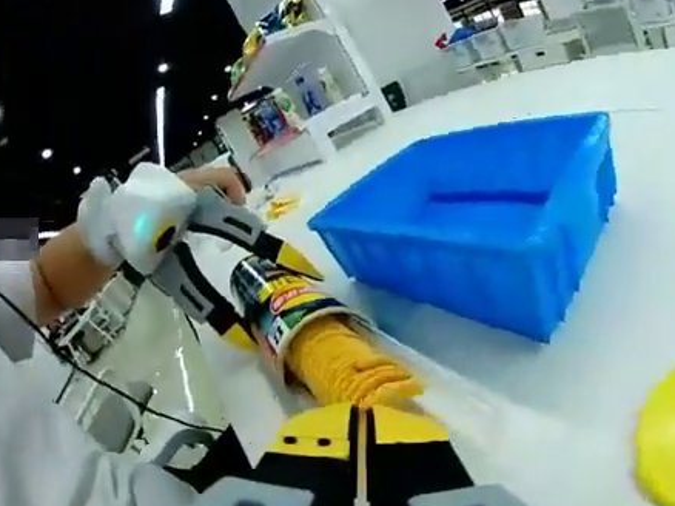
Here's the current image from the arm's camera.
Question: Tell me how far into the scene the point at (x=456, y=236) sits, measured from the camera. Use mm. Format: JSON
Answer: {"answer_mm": 146}

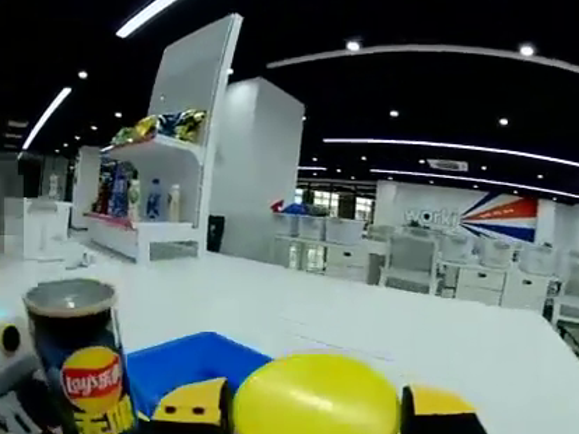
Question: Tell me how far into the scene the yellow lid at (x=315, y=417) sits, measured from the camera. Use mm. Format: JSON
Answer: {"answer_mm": 77}

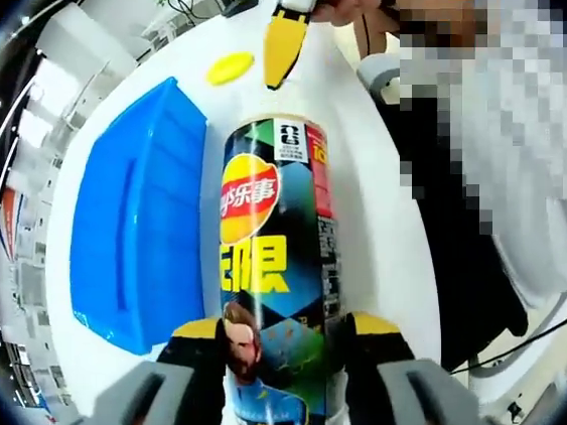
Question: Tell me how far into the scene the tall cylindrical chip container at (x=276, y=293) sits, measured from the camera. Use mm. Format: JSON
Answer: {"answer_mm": 77}

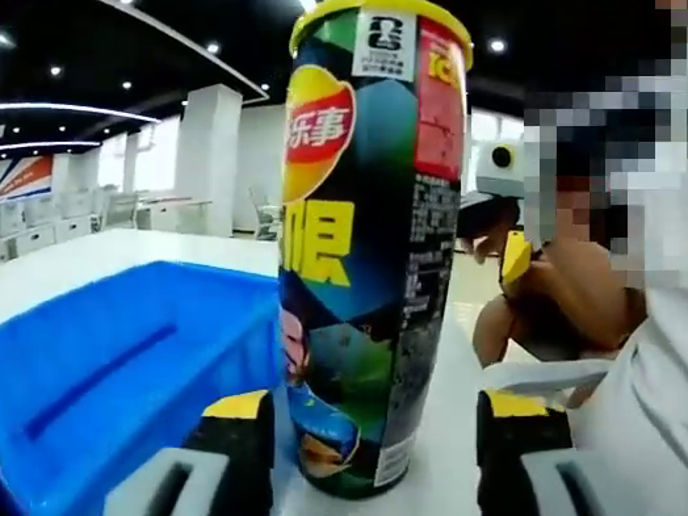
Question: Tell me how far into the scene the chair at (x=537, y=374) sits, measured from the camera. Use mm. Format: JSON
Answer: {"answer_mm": 297}

